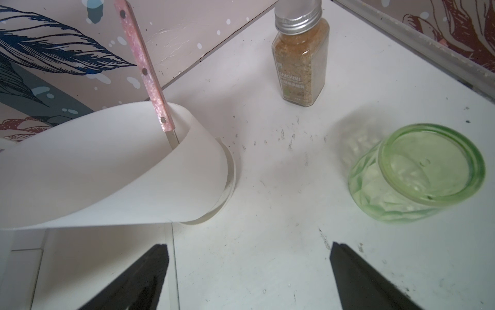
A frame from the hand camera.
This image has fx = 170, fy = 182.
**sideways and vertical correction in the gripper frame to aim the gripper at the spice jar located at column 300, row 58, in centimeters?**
Right by 5.3cm and up by 8.9cm.

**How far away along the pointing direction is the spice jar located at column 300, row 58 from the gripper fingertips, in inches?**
Approx. 5.5in.

